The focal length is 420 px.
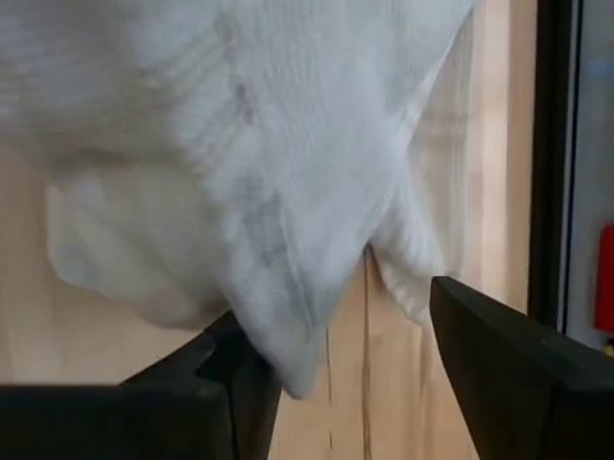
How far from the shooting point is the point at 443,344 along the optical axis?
9.7cm

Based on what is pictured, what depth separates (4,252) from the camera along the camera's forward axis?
0.382 ft

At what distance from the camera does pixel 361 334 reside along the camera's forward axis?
7.68 inches

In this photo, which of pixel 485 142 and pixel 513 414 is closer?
pixel 513 414

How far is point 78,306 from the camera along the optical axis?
12.8cm

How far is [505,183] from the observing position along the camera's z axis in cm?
24.8

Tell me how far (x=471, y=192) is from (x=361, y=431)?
139 mm

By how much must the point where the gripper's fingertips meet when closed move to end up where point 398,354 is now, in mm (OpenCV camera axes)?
(33, 45, 102)

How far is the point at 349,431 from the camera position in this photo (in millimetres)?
198

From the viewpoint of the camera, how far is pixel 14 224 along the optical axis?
117mm

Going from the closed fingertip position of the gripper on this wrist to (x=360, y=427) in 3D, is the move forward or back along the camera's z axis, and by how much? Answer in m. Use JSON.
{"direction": "forward", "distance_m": 0.093}

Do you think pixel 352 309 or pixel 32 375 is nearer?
pixel 32 375

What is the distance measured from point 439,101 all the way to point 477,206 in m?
0.067

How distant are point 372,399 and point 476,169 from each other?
5.36 inches

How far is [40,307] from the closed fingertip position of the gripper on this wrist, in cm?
9.3

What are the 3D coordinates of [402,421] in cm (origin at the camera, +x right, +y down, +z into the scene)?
(5.1, 10.2, 21.9)

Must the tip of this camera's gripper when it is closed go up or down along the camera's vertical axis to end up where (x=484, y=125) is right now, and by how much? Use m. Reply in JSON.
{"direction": "up", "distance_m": 0.077}

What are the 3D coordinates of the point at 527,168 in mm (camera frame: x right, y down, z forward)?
(141, -40, 260)

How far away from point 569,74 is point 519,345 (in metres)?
0.251

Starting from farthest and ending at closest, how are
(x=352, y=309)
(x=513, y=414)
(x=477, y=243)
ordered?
(x=477, y=243), (x=352, y=309), (x=513, y=414)

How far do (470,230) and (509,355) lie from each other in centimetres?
17.4

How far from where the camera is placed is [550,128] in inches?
10.31

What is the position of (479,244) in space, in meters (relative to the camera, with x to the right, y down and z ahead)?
(0.101, 0.009, 0.239)

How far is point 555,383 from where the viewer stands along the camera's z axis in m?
0.059

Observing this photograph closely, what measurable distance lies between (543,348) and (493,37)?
8.32 inches

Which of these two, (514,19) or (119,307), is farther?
(514,19)

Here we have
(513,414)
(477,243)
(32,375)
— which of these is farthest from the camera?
(477,243)
